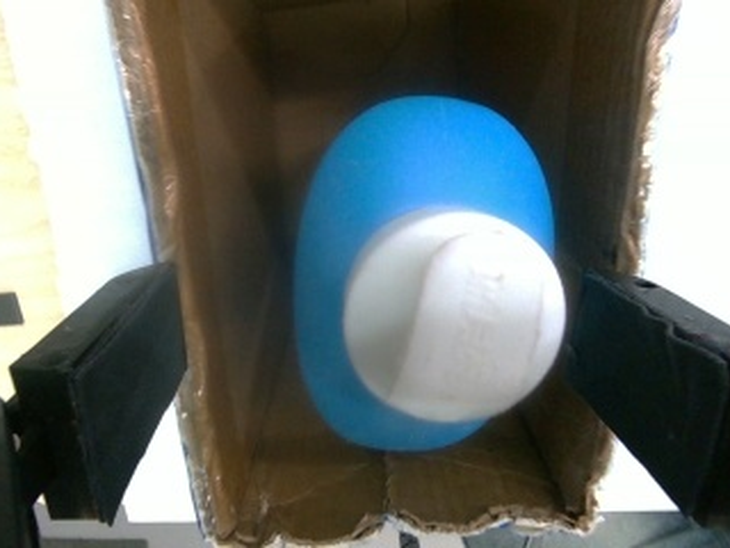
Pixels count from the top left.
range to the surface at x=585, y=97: 4 inches
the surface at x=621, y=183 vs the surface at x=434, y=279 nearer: the surface at x=434, y=279
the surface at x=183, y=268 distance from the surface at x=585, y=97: 4 inches
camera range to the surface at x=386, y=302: 3 inches
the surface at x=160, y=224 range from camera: 4 inches
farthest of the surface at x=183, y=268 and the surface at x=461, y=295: the surface at x=183, y=268
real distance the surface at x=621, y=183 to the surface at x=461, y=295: 2 inches
